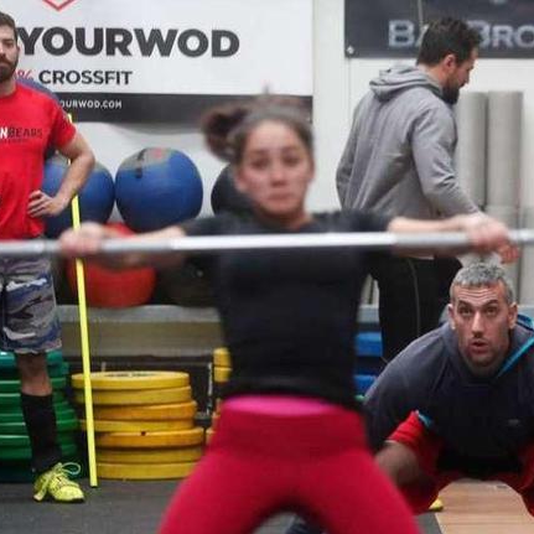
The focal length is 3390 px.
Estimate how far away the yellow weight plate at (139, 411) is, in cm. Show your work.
Edge pixels: (94, 416), (196, 409)
Real span ≈ 38.8 cm
Span in the image = √((196 − 94)² + (416 − 409)²) = 102 px
Distance = focal length × real span / span in the image = 3390 × 38.8 / 102 = 1289.5 cm
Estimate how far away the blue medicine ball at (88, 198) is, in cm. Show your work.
Edge pixels: (55, 155), (55, 238)
Real span ≈ 31.7 cm
Span in the image = 238 − 155 = 83 px
Distance = focal length × real span / span in the image = 3390 × 31.7 / 83 = 1294.7 cm
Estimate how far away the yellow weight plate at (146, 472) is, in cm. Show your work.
Edge pixels: (97, 471), (190, 471)
Real span ≈ 35.3 cm
Span in the image = 190 − 97 = 93 px
Distance = focal length × real span / span in the image = 3390 × 35.3 / 93 = 1286.7 cm
